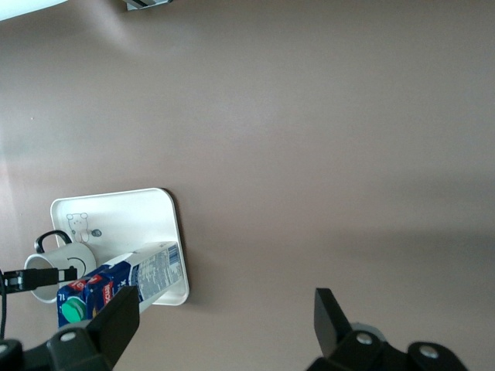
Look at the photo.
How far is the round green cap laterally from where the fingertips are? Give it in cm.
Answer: 20.4 to the left
